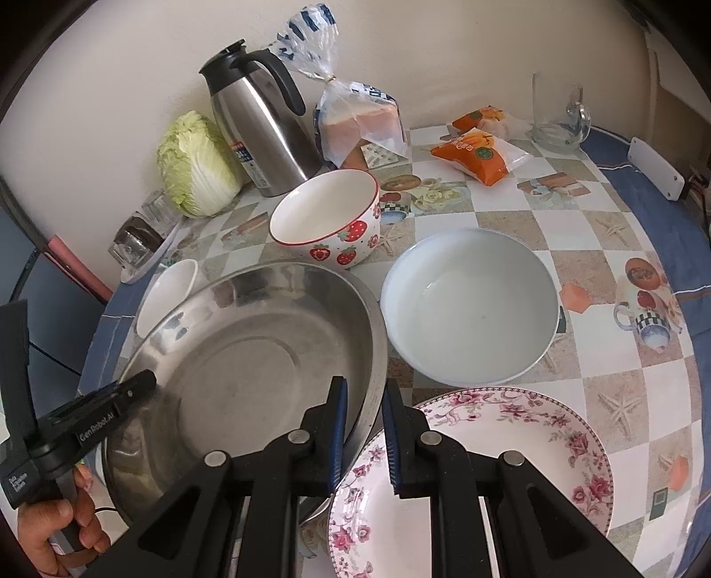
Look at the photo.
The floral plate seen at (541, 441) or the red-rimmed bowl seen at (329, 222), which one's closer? The floral plate is nearer the lens.
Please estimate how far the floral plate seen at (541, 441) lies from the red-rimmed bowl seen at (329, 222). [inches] About 11.5 in, straight-line.
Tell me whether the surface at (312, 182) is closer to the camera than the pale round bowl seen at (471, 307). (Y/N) N.
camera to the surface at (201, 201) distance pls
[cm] That's 40.8 cm.
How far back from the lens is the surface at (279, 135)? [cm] Around 34.0 cm.
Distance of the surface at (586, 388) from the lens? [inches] Close to 5.7 in.
